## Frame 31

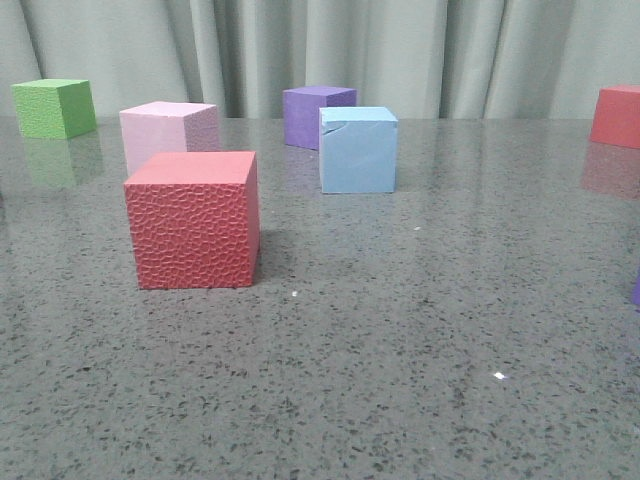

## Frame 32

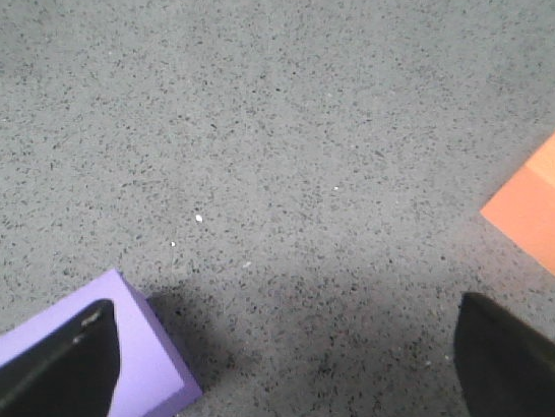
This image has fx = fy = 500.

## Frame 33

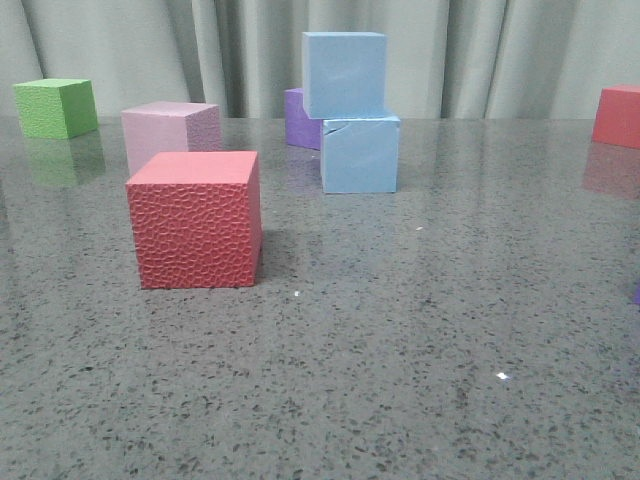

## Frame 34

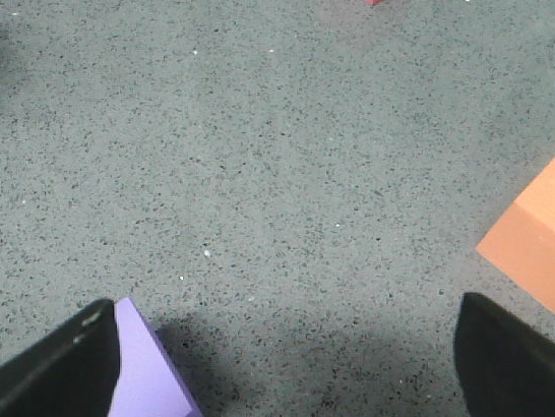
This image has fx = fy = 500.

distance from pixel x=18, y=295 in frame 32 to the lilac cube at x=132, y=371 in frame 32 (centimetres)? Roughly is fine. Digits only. 11
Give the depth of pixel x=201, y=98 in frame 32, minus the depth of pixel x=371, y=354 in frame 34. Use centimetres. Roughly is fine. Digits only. 4
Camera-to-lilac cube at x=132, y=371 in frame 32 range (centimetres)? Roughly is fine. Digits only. 20
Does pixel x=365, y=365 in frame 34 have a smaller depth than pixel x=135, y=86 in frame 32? yes
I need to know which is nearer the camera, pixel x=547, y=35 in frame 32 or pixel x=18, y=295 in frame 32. pixel x=18, y=295 in frame 32
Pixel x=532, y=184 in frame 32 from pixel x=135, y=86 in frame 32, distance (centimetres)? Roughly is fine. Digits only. 24
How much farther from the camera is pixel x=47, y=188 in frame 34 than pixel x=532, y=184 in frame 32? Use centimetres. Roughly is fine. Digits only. 8
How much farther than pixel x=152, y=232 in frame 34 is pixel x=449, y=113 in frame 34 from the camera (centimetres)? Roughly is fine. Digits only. 5
